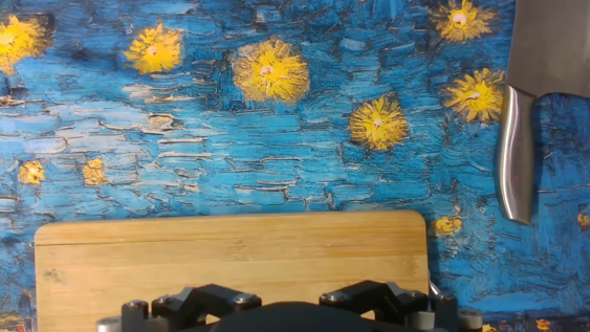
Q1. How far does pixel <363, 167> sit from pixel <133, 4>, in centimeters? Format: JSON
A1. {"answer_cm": 25.1}

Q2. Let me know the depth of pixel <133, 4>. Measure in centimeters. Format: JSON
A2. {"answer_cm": 42.1}

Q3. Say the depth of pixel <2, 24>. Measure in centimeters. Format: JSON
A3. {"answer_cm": 42.0}

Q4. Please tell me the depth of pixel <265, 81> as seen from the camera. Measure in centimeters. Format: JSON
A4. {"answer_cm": 42.4}

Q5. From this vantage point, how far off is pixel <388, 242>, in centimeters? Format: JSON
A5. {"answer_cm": 41.3}

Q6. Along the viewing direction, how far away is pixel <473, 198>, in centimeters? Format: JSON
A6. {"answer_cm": 42.7}

